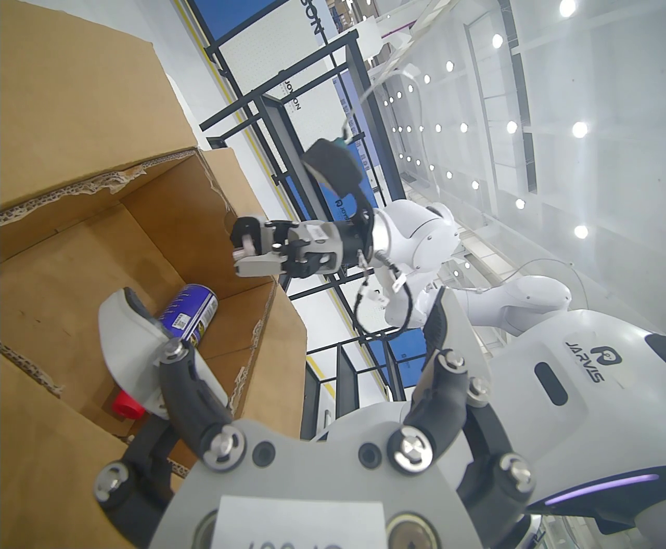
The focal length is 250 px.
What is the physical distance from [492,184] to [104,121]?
6.02 metres

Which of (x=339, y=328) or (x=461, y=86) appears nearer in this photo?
(x=339, y=328)

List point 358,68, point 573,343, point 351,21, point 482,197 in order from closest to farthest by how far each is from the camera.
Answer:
point 573,343
point 358,68
point 351,21
point 482,197

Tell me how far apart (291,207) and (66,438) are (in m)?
3.21

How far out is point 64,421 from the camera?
11.1cm

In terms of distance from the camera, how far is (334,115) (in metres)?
2.58

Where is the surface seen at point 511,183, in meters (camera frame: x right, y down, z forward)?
(3.545, -1.762, 4.401)

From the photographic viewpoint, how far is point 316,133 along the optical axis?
2.70 m

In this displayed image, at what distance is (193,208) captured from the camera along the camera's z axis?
0.36 m

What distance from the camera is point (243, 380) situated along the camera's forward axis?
0.27 meters

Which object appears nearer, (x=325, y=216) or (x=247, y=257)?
(x=247, y=257)

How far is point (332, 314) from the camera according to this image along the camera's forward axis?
3.34 m

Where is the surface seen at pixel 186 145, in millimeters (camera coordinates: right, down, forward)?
(-157, -159, 290)

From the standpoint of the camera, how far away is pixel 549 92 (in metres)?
3.25

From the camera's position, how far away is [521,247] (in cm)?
456.9

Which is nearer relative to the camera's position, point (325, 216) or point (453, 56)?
point (325, 216)

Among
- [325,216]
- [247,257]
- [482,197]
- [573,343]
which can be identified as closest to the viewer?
[247,257]

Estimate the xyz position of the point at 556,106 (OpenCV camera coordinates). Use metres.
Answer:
(3.448, -2.495, 3.264)

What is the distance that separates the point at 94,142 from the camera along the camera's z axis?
17.1cm

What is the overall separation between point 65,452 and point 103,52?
0.30m

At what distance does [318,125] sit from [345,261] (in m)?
2.86

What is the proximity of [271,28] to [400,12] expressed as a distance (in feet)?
8.87

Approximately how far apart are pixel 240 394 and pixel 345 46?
3.074 feet
